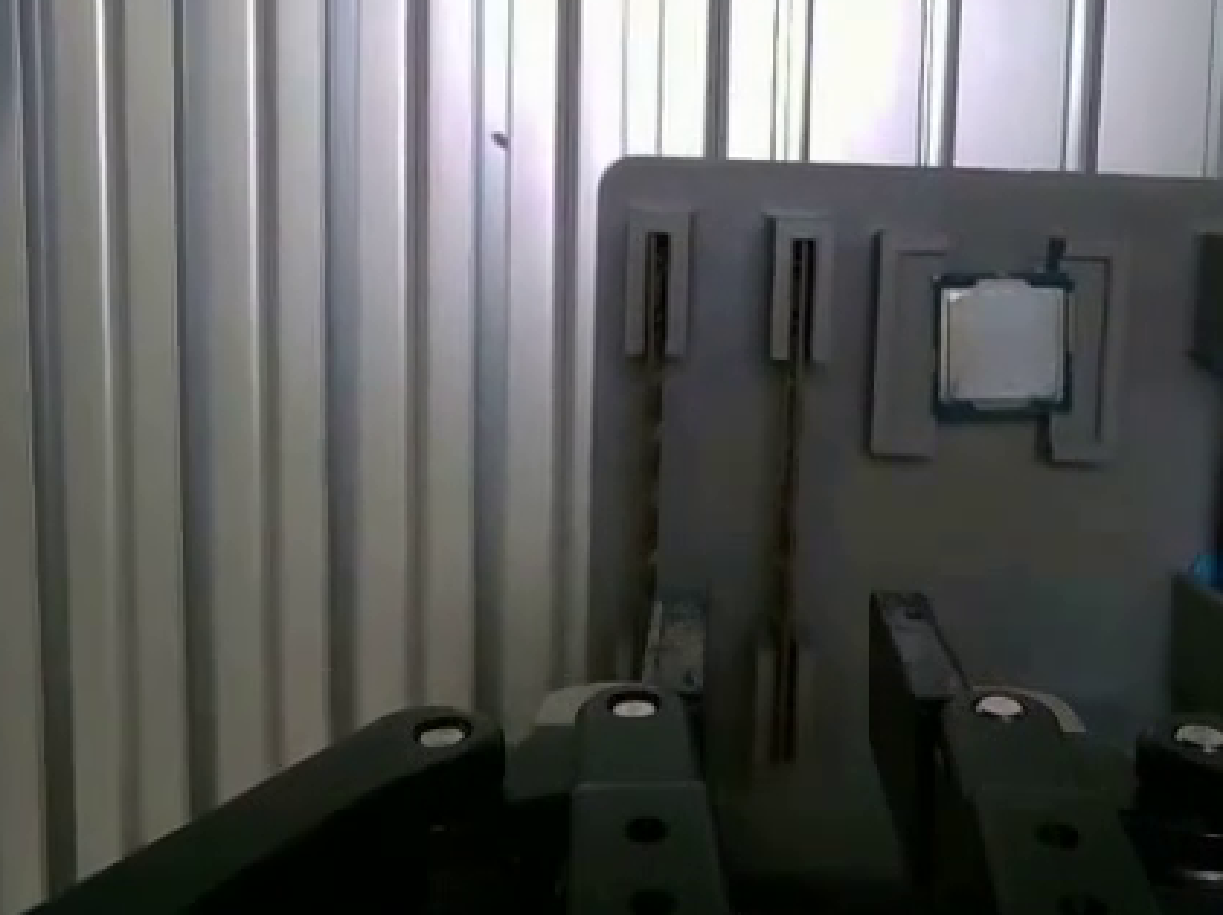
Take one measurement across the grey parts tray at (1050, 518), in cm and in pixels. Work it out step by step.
True size: about 17.0 cm
Opposite edges: (595, 511), (1219, 532)
Size in pixels = sqrt((1219 - 595)^2 + (532 - 511)^2) = 624 px
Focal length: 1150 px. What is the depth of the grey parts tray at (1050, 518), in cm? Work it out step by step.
Distance = focal length * true size / size in pixels = 1150 * 17.0 / 624 = 31.3 cm
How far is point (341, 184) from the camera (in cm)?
30.6
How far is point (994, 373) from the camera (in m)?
0.29
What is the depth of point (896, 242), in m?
0.29
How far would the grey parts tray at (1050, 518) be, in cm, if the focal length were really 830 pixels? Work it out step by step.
Distance = focal length * true size / size in pixels = 830 * 17.0 / 624 = 22.6 cm
